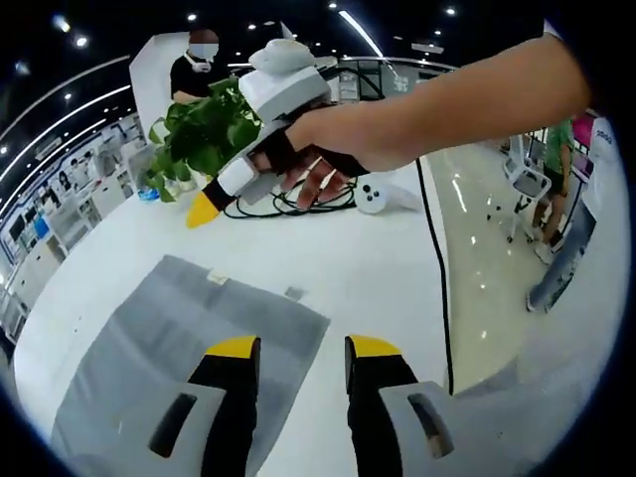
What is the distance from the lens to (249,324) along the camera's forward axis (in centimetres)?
23.7

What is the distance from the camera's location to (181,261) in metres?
0.337

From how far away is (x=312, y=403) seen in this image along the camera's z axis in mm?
160

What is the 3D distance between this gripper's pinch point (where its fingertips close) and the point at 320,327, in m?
0.115

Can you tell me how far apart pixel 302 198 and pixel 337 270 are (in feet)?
0.421

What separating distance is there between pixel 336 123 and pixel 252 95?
0.076 meters

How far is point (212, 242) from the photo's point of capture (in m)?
0.369

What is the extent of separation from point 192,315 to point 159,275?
0.452 feet

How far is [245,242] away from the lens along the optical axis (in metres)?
0.358

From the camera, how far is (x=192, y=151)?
1.302ft

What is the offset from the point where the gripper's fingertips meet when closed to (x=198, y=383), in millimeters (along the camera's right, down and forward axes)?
(-41, 5, -65)

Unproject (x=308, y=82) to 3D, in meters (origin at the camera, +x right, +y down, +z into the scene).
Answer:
(-0.002, -0.126, 0.132)

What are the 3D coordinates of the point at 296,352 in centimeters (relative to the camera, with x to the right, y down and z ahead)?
(-1.6, 12.0, 20.7)

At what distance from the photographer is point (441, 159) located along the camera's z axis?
274.1 cm

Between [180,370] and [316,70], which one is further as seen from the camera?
[180,370]

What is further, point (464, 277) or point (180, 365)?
point (464, 277)

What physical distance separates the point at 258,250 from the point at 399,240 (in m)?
0.232

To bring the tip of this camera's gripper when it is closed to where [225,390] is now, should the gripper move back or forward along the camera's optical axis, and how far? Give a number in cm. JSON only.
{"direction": "back", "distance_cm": 6.7}

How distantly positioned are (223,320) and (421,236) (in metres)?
0.334

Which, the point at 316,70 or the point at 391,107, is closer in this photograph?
the point at 391,107

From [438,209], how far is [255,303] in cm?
38.7

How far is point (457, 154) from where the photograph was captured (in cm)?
287.3

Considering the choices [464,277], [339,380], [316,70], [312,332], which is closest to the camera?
[316,70]

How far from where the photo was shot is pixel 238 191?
0.156m

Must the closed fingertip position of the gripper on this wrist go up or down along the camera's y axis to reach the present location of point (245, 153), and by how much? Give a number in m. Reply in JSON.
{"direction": "up", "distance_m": 0.120}

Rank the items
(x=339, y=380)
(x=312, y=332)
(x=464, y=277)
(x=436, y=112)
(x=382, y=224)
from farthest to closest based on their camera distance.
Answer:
(x=464, y=277)
(x=382, y=224)
(x=312, y=332)
(x=339, y=380)
(x=436, y=112)

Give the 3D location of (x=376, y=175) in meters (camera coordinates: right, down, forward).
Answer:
(0.170, -0.174, 0.513)
